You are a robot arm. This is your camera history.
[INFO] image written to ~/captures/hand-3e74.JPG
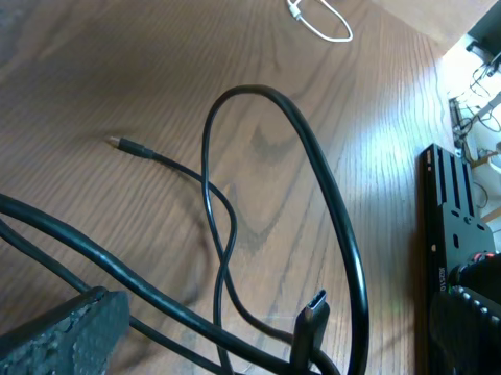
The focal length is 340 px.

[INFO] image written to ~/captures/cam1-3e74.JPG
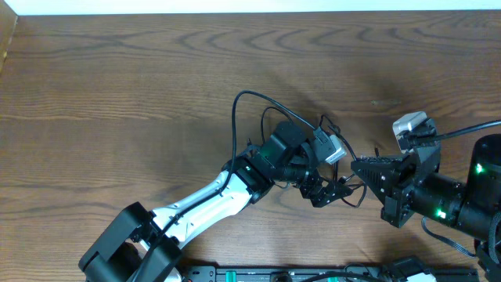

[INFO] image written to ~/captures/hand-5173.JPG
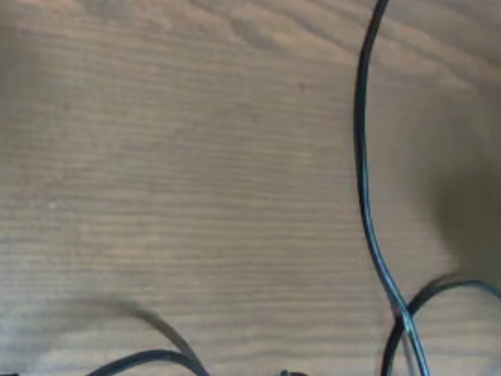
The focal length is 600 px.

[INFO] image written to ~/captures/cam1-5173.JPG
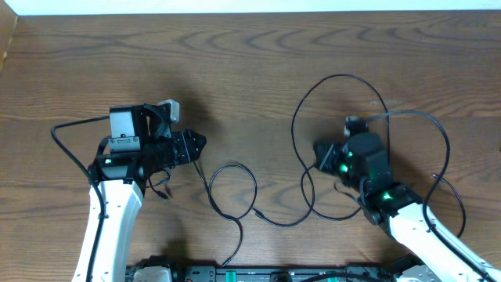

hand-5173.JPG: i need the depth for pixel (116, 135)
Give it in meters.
Somewhere near 0.258 metres.

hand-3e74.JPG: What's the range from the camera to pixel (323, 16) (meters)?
It's roughly 0.513 metres from the lens.

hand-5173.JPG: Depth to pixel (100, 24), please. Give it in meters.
Close to 0.255 metres.

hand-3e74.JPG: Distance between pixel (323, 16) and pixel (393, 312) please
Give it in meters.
Just about 0.441 metres.

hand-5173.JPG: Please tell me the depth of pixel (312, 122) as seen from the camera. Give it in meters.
Roughly 0.335 metres.

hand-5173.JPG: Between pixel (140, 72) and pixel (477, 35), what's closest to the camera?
Going with pixel (140, 72).

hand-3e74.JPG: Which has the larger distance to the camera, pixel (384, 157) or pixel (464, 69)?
Pixel (464, 69) is more distant.

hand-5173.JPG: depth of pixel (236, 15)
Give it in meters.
Roughly 0.305 metres.

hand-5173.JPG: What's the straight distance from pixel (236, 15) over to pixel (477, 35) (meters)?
Around 0.210 metres, point to point.

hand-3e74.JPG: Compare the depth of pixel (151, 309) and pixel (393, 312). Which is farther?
Pixel (393, 312).

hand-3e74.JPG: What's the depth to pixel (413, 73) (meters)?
It's 0.534 metres away.

